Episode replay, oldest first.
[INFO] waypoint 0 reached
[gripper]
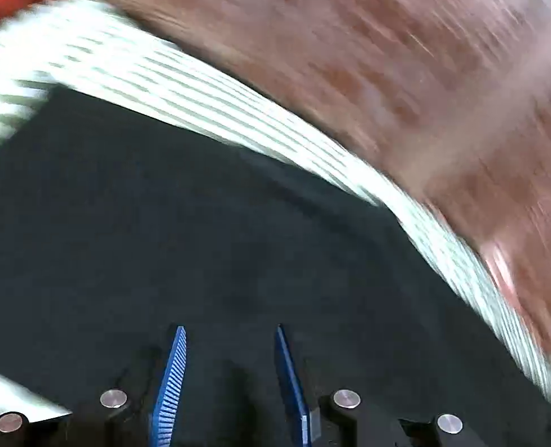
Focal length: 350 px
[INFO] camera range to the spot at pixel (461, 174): 55 centimeters.
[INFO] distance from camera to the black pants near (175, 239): 18 centimeters.
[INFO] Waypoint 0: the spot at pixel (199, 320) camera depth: 16 centimeters.
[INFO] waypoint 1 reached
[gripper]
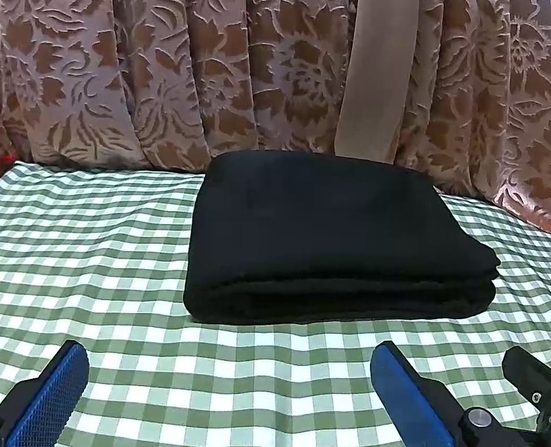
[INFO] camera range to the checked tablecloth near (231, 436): 18 centimeters.
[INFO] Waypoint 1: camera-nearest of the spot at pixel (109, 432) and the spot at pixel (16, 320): The spot at pixel (109, 432).
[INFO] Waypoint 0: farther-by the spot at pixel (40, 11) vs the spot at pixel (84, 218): 13 centimeters.
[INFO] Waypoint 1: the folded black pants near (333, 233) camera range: 29 centimeters.
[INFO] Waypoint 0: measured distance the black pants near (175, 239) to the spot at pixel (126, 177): 5 centimeters.
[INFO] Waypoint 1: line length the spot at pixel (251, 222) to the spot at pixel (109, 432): 20 centimeters.
